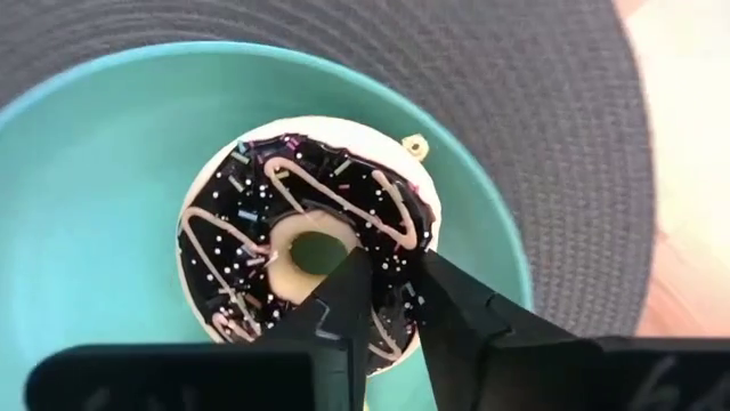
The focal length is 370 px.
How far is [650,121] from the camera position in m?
0.14

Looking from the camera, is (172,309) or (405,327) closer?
(405,327)

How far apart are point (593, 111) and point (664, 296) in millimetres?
89

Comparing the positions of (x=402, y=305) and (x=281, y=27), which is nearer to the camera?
(x=402, y=305)

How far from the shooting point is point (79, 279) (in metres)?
0.14

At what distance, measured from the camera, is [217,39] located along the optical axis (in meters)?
0.12

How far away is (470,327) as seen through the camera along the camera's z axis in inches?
2.65

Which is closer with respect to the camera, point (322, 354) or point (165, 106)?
point (322, 354)

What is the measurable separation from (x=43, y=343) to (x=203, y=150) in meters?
0.10

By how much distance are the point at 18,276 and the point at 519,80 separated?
0.652ft

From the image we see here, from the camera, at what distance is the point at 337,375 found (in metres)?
0.04

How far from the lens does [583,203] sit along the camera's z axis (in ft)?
0.48

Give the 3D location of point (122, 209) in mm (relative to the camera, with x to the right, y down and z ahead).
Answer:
(-88, 1, 135)

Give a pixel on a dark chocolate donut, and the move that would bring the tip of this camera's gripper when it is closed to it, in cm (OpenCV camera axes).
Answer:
[228,239], offset (-4.7, -0.9, -0.7)

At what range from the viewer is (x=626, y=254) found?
0.15m

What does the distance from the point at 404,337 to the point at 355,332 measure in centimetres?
4.4

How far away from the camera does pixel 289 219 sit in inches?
3.99

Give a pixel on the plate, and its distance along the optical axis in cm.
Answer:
(92,206), 13.4 cm

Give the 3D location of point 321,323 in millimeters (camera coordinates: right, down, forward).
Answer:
(-7, 20, 64)
